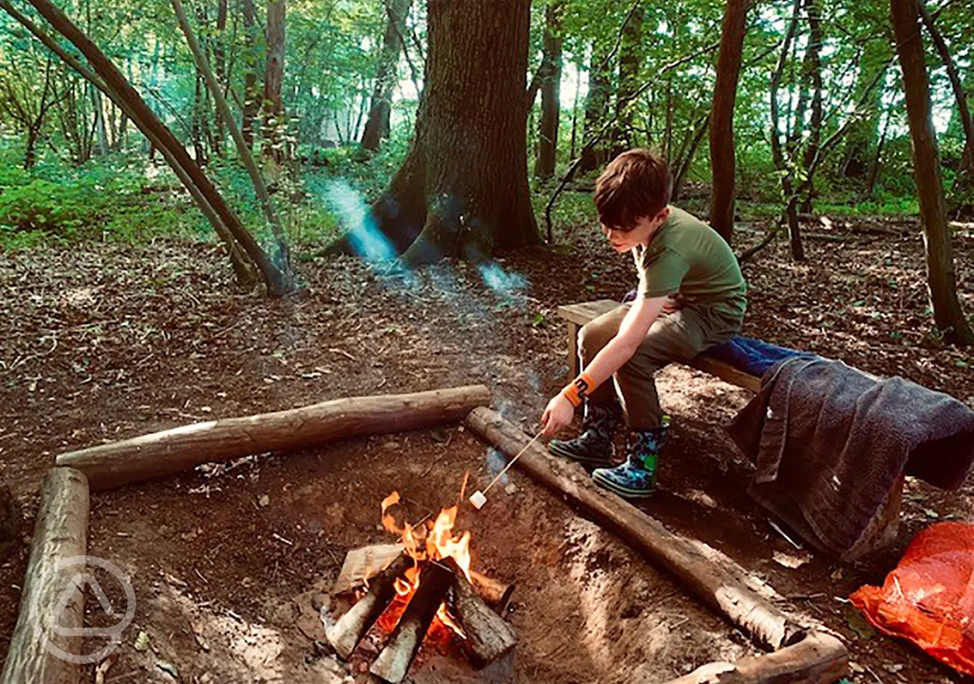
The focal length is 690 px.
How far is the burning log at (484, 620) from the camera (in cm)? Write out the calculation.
Endpoints: (453, 585), (511, 650)
Actual size ~ 30.0 cm
Size in the image = sqrt((511 - 453)**2 + (650 - 585)**2) = 87 px
Depth = focal length * actual size / size in the image = 690 * 30.0 / 87 = 237.9 cm
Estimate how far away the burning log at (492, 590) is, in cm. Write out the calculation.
Endpoints: (470, 573), (514, 589)
Actual size ~ 17.9 cm
Size in the image = sqrt((514 - 470)**2 + (589 - 573)**2) = 47 px
Depth = focal length * actual size / size in the image = 690 * 17.9 / 47 = 262.8 cm
